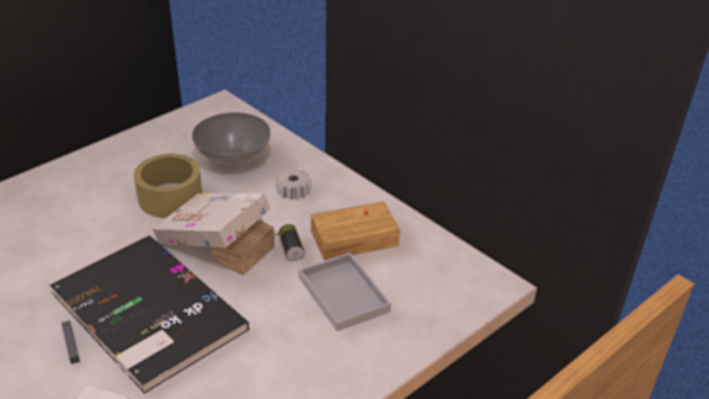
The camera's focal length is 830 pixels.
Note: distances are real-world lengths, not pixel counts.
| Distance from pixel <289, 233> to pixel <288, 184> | 120 millimeters |
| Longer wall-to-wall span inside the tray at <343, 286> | 104 millimeters |
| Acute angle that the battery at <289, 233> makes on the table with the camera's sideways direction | 74° |
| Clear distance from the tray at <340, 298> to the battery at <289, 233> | 30 millimeters |
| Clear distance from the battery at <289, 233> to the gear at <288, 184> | 85 millimeters |
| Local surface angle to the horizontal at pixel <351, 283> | 0° |
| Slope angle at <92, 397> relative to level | 0° |
